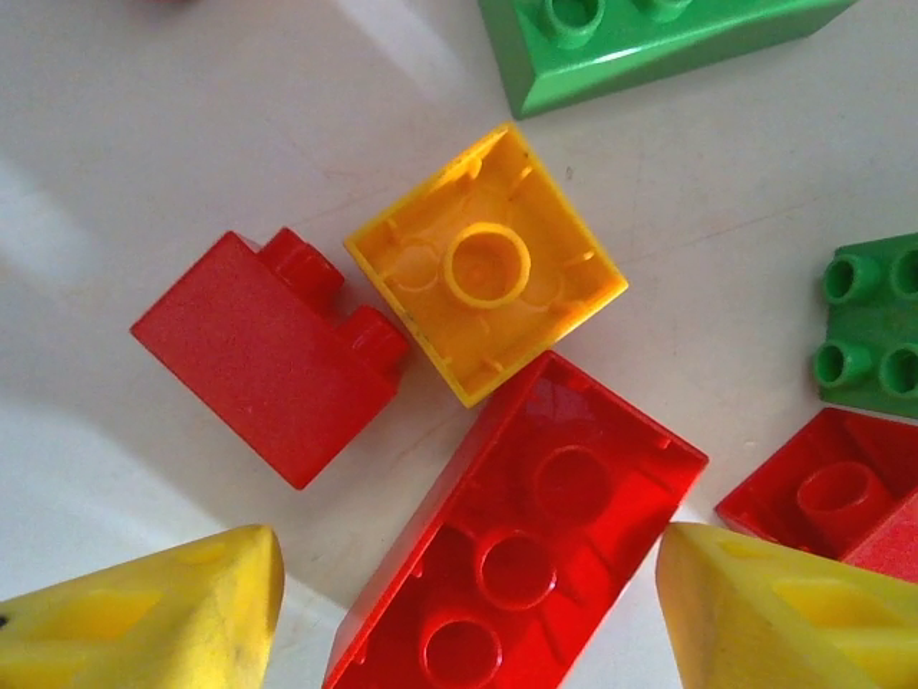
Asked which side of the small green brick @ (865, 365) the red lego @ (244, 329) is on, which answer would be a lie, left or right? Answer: right
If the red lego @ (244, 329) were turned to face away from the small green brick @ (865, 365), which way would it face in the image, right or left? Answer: left
